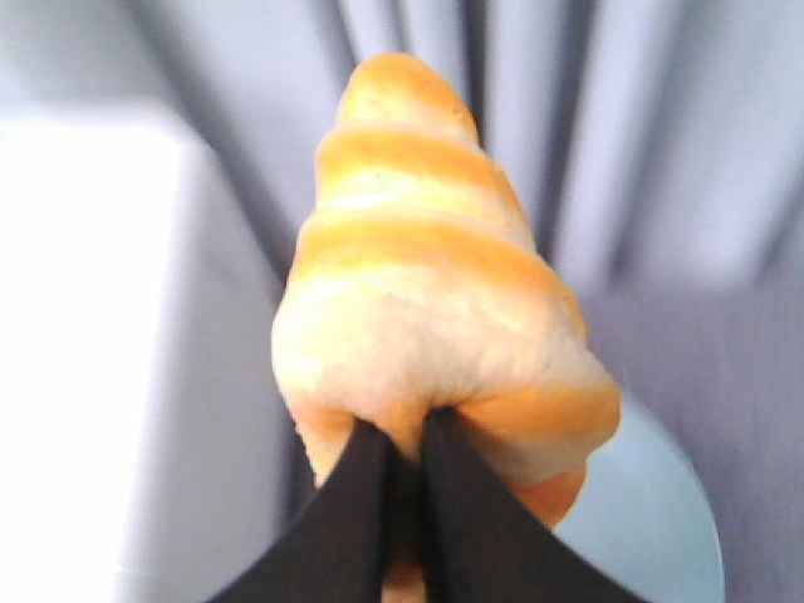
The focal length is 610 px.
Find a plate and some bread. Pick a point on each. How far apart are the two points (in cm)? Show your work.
Plate: at (641, 520), depth ≈ 37.2 cm
Bread: at (422, 304), depth ≈ 10.8 cm
Offset in the image plane ≈ 19.4 cm
Depth offset = 37.2 − 10.8 = 26.4 cm
Total distance = √(offset in the image plane² + depth offset²) = √(19.4² + 26.4²) = 32.8 cm
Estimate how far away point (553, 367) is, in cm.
11.1
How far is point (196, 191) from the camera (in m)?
0.28
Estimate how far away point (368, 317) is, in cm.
10.7
